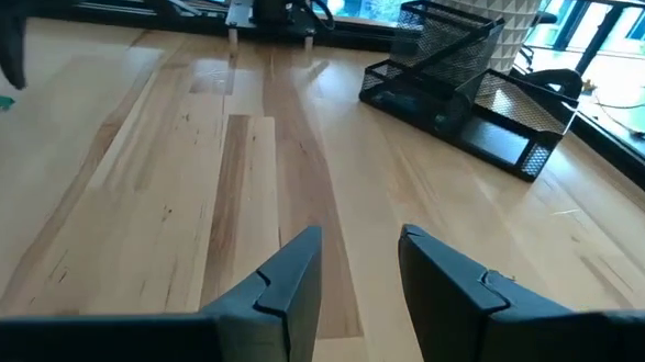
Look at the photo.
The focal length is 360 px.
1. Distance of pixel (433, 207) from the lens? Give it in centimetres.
~28.3cm
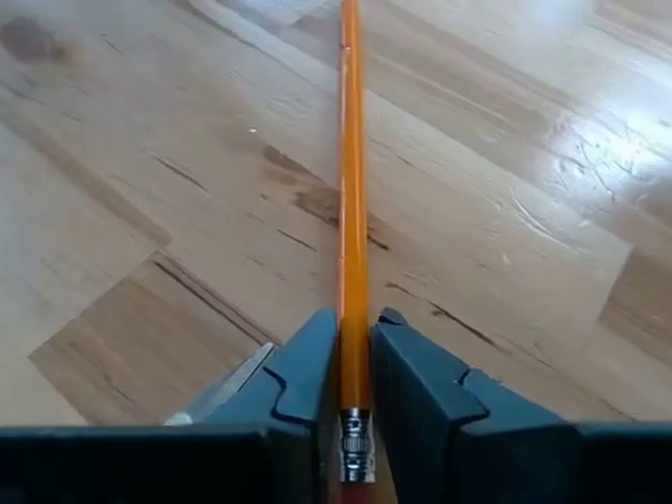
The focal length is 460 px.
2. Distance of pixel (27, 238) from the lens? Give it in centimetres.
~11.4cm
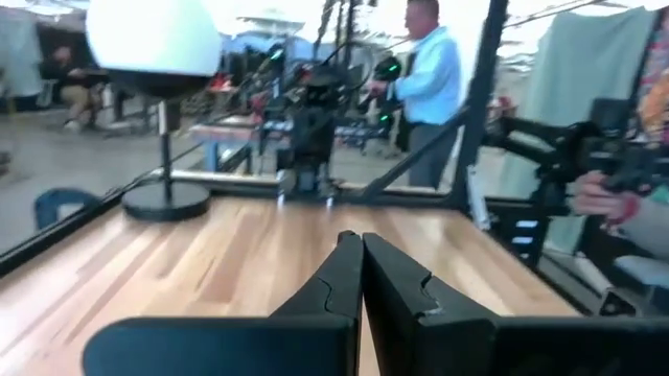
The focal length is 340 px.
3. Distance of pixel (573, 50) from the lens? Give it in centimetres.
~246.2cm
